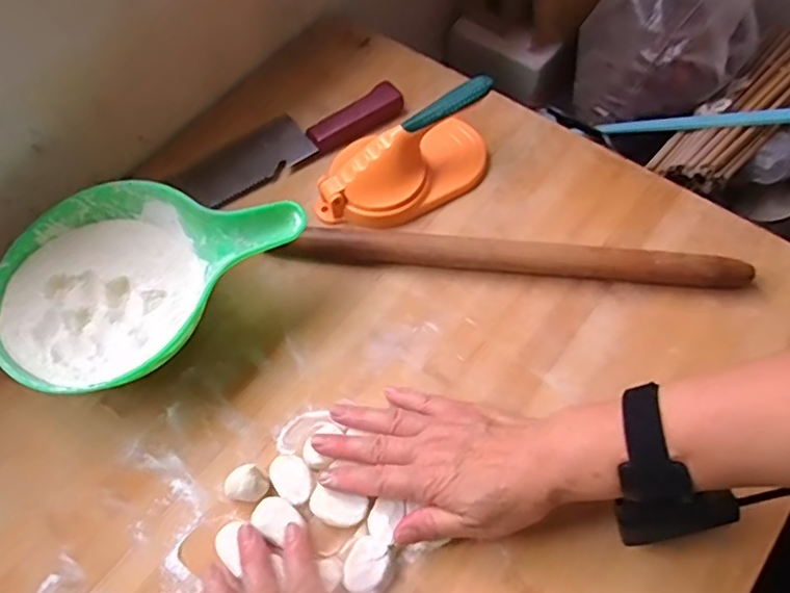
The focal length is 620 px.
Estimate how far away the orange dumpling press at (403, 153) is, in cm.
53.5
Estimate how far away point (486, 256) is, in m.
0.494
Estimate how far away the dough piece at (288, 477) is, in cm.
43.7
